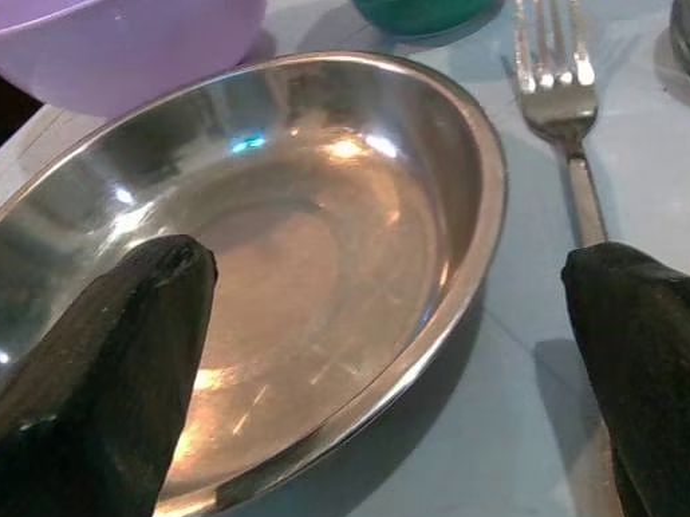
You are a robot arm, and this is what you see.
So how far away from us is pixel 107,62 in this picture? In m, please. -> 0.214 m
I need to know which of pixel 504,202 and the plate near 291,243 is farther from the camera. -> The plate near 291,243
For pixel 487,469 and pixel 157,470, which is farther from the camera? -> Pixel 487,469
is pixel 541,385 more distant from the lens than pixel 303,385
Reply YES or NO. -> NO
